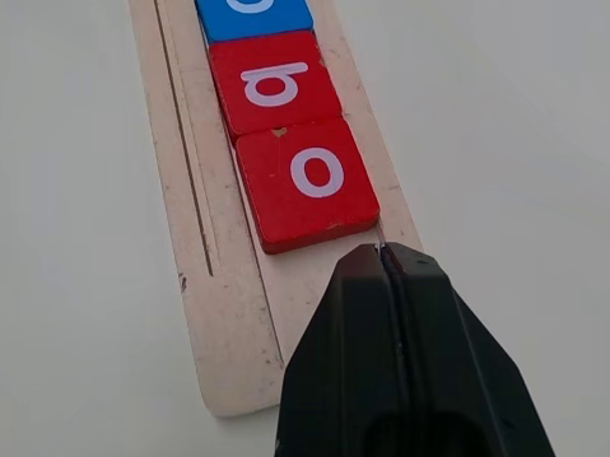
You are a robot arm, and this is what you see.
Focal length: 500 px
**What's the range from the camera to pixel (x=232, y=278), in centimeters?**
Pixel (x=232, y=278) sits about 12.3 cm away.

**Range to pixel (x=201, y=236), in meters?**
About 0.125 m from the camera.

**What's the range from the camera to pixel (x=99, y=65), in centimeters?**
Maybe 14.6 cm.

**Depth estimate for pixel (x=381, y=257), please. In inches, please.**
About 3.5 in.

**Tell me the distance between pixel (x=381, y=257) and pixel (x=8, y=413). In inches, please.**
It's about 3.5 in.

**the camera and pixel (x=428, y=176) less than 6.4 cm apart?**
no

